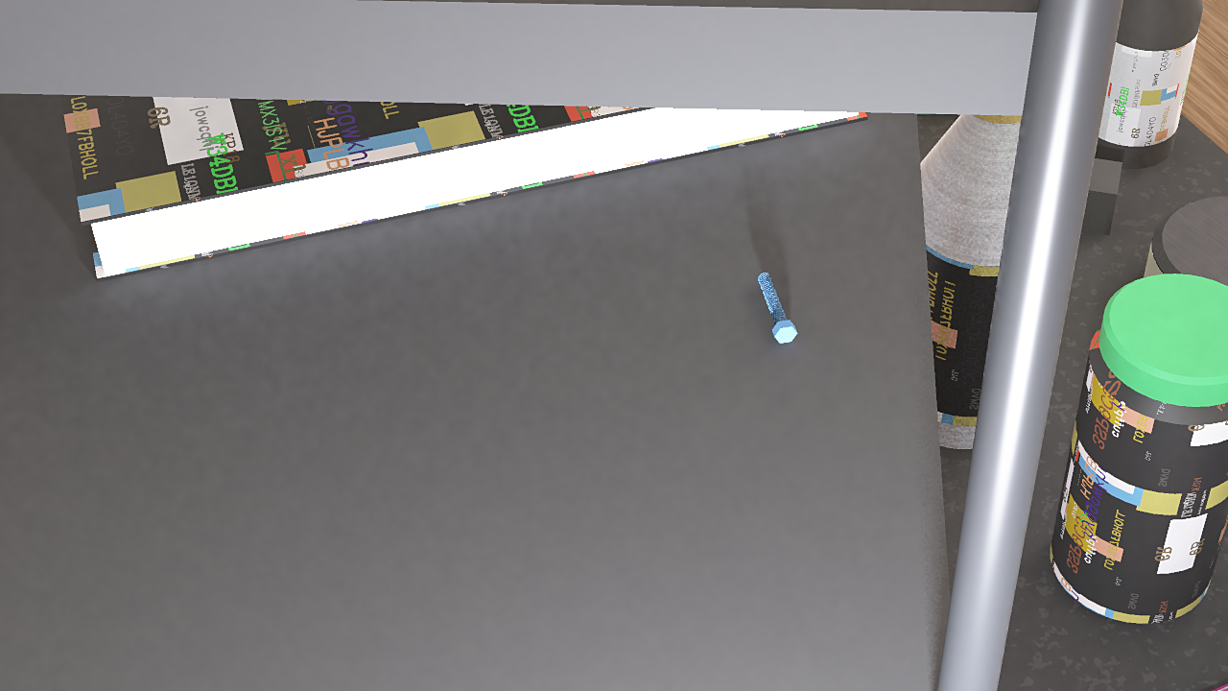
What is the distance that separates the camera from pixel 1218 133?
1539 mm

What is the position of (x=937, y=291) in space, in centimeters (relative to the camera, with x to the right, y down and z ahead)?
(13.7, -2.3, 81.4)

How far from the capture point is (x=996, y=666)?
0.337m

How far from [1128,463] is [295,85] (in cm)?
53.0

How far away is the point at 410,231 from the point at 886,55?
0.230 metres

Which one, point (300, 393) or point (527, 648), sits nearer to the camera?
point (527, 648)

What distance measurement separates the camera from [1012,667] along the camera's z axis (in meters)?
0.781

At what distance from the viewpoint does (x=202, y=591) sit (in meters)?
0.388

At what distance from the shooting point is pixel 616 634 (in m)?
0.377

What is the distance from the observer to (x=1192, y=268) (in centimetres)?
90.2

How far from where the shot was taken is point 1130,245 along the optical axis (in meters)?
0.969

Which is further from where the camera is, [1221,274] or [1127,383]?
[1221,274]

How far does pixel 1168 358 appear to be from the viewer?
0.705 metres

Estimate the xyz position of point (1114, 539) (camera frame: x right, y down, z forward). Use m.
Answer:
(0.198, 0.077, 0.760)

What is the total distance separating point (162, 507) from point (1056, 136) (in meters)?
0.223

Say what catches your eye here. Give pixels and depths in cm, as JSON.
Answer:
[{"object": "jar", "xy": [1148, 454], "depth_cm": 72.3}]

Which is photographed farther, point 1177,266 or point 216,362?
point 1177,266

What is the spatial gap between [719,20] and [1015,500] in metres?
0.099
